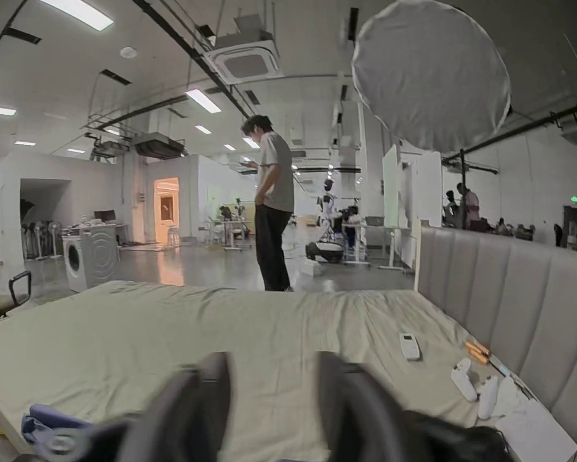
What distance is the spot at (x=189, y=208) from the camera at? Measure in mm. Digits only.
7202

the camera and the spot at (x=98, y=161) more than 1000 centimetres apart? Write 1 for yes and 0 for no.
0

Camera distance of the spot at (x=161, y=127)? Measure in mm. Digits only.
6703

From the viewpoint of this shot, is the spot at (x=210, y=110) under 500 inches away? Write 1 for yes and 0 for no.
1

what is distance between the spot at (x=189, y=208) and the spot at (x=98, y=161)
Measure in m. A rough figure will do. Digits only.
3.80

